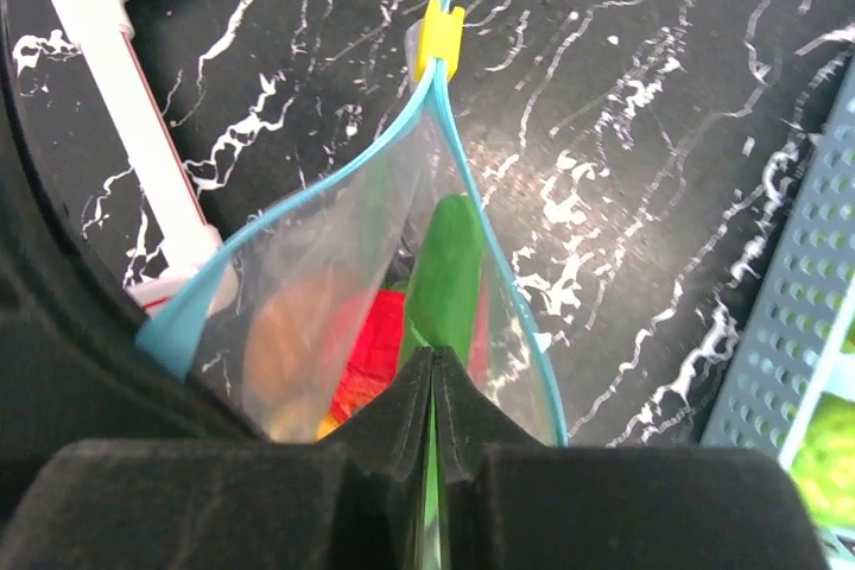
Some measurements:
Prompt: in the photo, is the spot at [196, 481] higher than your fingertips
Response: No.

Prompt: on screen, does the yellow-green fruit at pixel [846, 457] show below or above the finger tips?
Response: The yellow-green fruit at pixel [846, 457] appears below the finger tips in the shot.

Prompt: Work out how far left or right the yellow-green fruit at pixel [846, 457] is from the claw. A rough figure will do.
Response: The side offset from the fingertips to the yellow-green fruit at pixel [846, 457] works out to 21 cm right.

